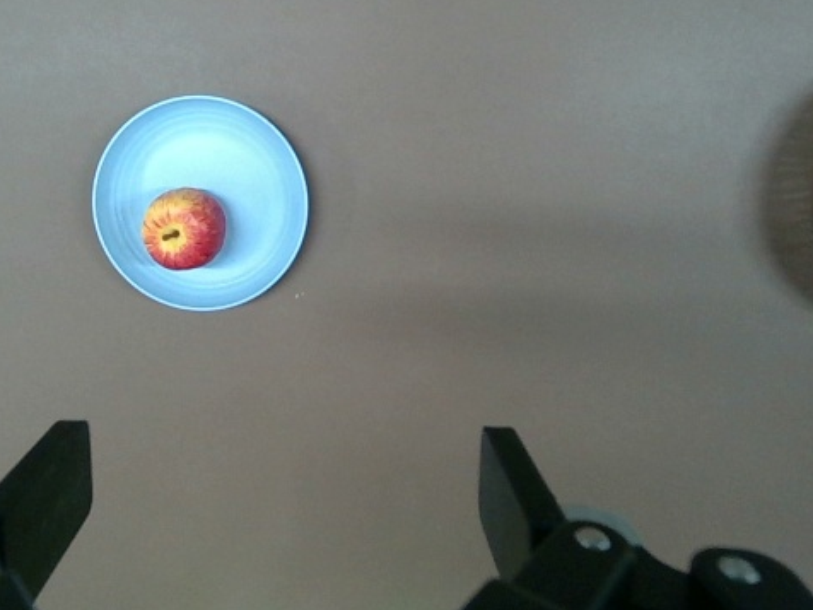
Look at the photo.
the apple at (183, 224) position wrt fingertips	Left 11.6 centimetres, up 1.7 centimetres and forward 41.3 centimetres.
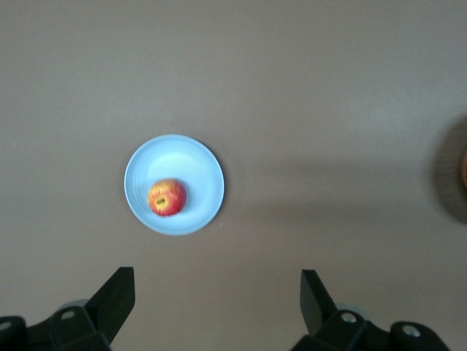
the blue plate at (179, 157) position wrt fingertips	Left 10.5 centimetres, up 6.9 centimetres and forward 41.6 centimetres.
